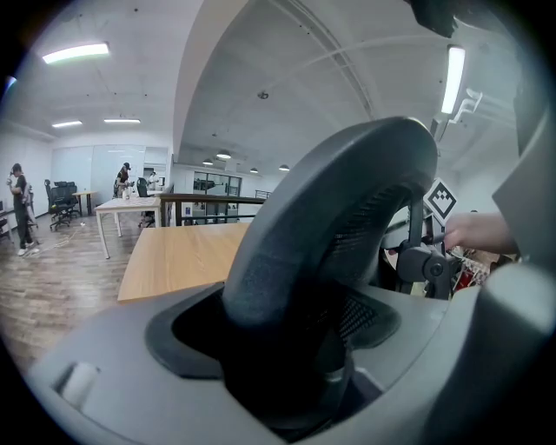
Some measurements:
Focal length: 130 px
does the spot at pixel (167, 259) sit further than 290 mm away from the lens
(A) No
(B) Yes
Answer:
B
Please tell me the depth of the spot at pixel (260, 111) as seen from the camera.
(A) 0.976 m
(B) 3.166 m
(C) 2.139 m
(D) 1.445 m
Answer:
B
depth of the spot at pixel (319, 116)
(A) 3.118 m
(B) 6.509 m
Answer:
A
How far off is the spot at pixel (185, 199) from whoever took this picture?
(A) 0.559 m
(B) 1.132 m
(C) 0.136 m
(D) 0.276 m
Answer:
B
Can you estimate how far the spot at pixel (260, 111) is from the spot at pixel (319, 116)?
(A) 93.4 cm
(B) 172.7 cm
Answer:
B
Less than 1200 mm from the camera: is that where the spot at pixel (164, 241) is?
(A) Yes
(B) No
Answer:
A
